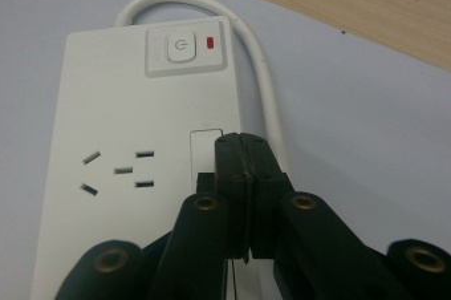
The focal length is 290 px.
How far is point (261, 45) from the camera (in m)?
0.166
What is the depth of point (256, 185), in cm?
7.4
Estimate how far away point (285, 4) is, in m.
0.202
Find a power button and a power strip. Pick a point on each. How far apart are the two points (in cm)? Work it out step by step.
Power button: pixel (181, 41), depth ≈ 13.7 cm
Power strip: pixel (147, 101), depth ≈ 13.1 cm
Offset in the image plane ≈ 3.3 cm
Depth offset = 13.7 - 13.1 = 0.6 cm
Distance = √(offset in the image plane² + depth offset²) = √(3.3² + 0.6²) = 3.4 cm
